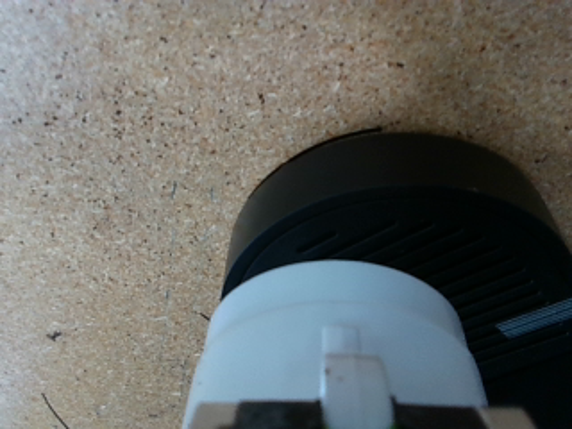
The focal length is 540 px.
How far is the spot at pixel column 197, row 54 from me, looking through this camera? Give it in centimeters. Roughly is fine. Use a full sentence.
From the lens, the spot at pixel column 197, row 54 is about 16 centimeters away.
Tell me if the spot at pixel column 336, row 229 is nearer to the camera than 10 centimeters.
Nope
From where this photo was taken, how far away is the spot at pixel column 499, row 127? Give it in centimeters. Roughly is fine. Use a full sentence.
The spot at pixel column 499, row 127 sits 17 centimeters from the camera.
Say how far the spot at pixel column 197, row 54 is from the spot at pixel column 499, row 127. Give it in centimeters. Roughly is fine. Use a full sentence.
A string stretched from the spot at pixel column 197, row 54 to the spot at pixel column 499, row 127 would measure 10 centimeters.
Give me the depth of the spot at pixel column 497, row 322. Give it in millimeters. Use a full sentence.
The camera is separated from the spot at pixel column 497, row 322 by 187 millimeters.
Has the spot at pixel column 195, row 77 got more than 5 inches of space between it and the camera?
Yep
